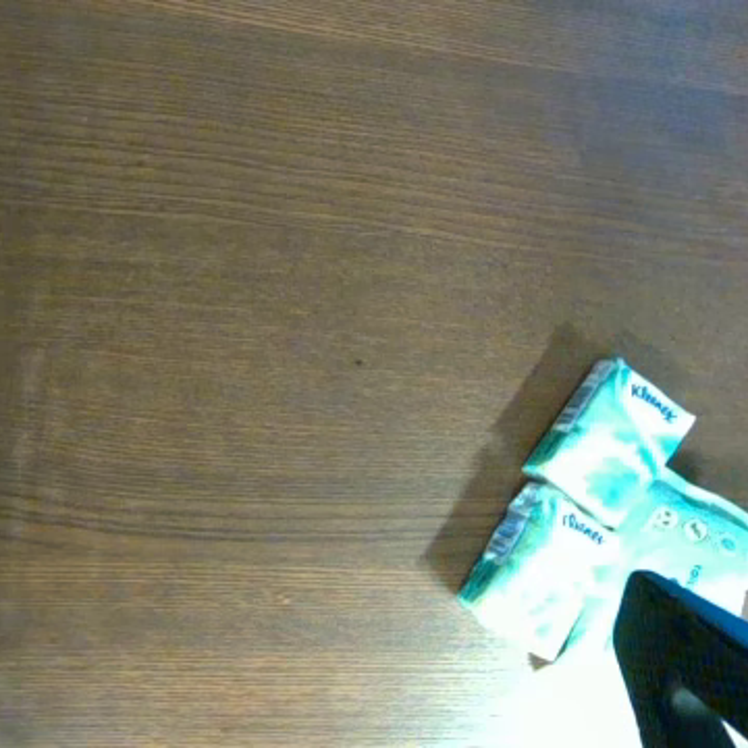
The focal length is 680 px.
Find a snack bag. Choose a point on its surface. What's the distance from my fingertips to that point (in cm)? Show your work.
Where the fingertips would meet: at (282, 614), depth ≈ 9.5 cm
Snack bag: at (622, 426), depth ≈ 34.4 cm
Forward = object depth − fingertip depth = 34.4 − 9.5 = 24.9 cm
Right of the fingertips ≈ 17.1 cm
Down from the fingertips ≈ -0.8 cm
Straight-line distance = √(forward² + right² + down²) = √(24.9² + 17.1² + (-0.8)²) = 30.2 cm
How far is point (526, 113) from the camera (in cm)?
37.5
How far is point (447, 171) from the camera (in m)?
0.367
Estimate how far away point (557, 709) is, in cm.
36.9
